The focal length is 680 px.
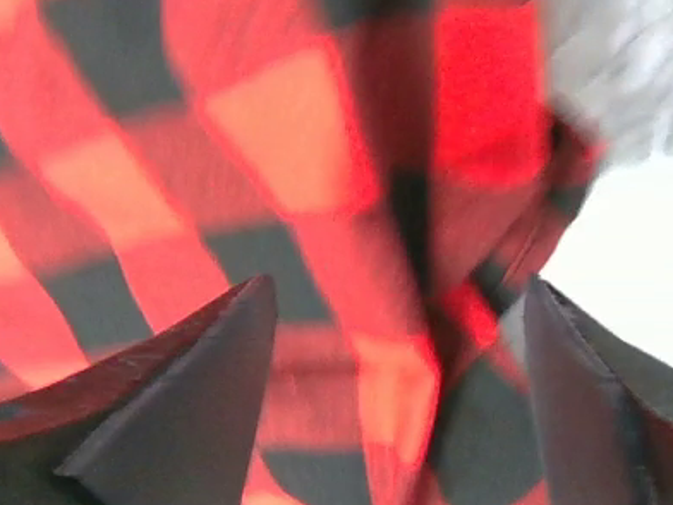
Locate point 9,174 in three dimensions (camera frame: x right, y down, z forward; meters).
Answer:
(-0.108, -0.026, 0.238)

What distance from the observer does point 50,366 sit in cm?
28.2

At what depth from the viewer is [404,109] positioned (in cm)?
16.7

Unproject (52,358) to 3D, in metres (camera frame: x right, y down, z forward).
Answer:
(-0.109, 0.040, 0.279)

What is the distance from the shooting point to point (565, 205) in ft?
0.55

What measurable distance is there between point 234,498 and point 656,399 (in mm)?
76

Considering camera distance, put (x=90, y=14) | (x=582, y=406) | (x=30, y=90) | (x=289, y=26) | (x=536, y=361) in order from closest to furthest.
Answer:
(x=582, y=406)
(x=536, y=361)
(x=289, y=26)
(x=90, y=14)
(x=30, y=90)

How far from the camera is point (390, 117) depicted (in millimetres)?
166

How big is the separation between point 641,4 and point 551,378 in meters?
0.09

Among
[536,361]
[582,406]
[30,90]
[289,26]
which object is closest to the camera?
[582,406]

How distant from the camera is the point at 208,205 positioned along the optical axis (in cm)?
20.4

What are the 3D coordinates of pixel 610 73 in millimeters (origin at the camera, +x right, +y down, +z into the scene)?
(68, -44, 158)

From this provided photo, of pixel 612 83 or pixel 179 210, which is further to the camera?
pixel 179 210

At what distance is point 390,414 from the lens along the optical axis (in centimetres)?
19.6

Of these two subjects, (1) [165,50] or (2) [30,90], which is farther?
(2) [30,90]

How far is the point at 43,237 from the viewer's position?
0.815ft

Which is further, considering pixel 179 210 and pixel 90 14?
pixel 179 210

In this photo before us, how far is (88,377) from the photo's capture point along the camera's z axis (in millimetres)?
97

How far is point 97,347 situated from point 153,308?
0.123 ft

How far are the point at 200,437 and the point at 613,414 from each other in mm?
60

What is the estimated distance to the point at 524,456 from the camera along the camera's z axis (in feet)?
0.61

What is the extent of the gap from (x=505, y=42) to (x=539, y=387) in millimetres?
83

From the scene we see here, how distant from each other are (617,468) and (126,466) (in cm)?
5.5
